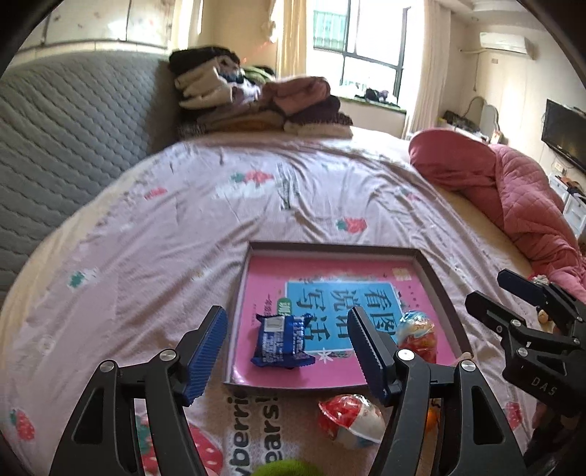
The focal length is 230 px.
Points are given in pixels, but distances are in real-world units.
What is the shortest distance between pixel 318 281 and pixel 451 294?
24.6cm

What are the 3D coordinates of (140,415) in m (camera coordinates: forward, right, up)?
(0.152, -0.158, -0.176)

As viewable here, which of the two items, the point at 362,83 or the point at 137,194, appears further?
the point at 362,83

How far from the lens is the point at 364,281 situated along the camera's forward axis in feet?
1.103

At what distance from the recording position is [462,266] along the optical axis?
37.5 centimetres

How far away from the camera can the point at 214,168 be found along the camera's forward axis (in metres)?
0.619

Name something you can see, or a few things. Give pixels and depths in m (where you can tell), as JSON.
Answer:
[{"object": "sheet", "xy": [182, 227], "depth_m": 0.407}, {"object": "grey headboard", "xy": [73, 121]}, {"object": "shallow tray", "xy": [378, 267], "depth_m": 0.361}, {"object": "blue snack packet", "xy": [282, 340], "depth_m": 0.228}, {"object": "pink book", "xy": [329, 289], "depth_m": 0.322}]

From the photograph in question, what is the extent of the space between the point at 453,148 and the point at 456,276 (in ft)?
2.025

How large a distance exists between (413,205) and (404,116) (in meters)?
2.684

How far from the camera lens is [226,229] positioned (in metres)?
0.411

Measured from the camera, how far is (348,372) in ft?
0.735

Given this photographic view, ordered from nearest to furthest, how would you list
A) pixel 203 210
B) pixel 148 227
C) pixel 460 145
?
pixel 148 227 → pixel 203 210 → pixel 460 145

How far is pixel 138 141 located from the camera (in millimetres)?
737

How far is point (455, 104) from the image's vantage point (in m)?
2.014

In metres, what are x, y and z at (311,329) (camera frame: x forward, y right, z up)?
(0.269, 0.027, -0.098)

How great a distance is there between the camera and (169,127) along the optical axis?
0.947m

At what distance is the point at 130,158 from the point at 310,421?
1012 mm

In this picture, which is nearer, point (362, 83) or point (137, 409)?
point (137, 409)
